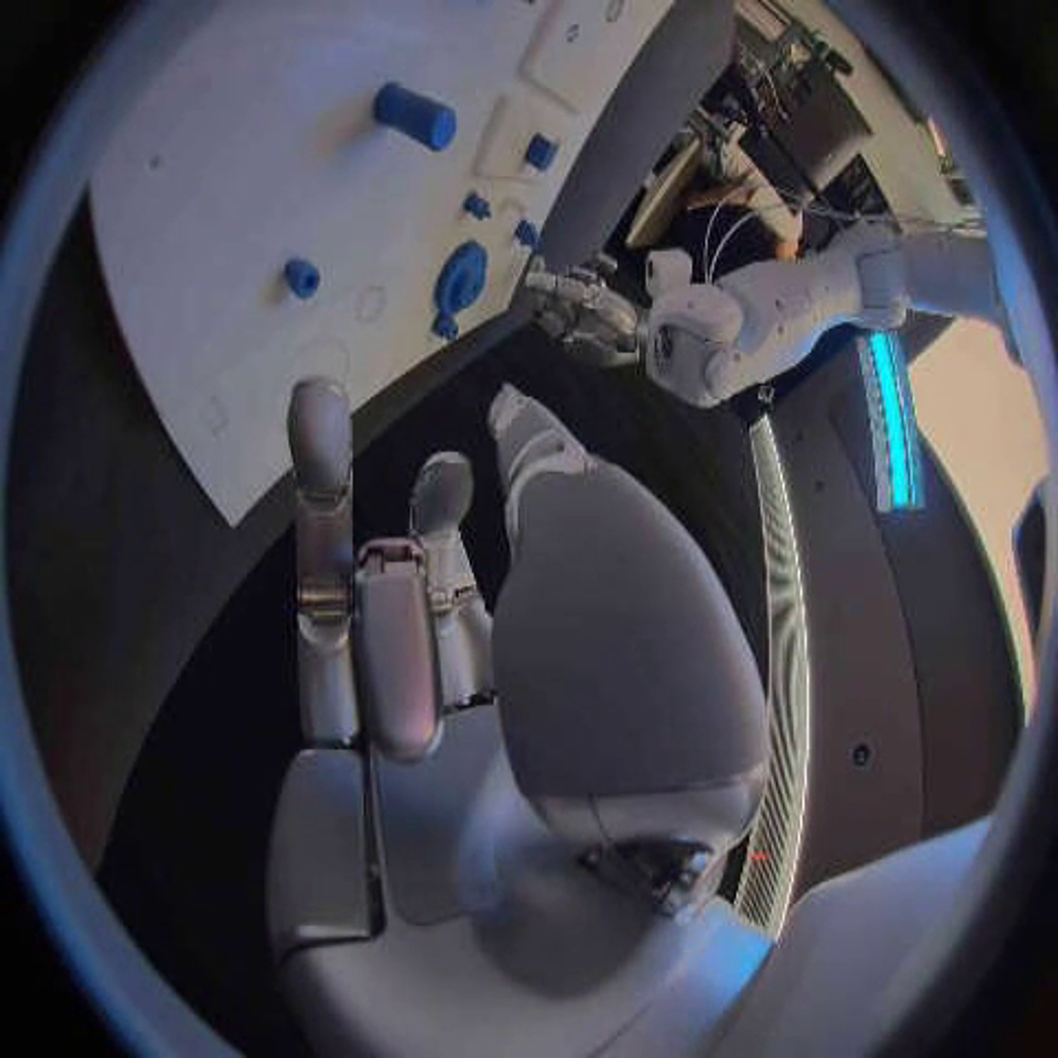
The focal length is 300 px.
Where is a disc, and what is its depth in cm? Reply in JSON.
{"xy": [461, 278], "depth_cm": 21.9}
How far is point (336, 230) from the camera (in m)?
0.10
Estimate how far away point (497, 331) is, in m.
0.44
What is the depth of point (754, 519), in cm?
159.3
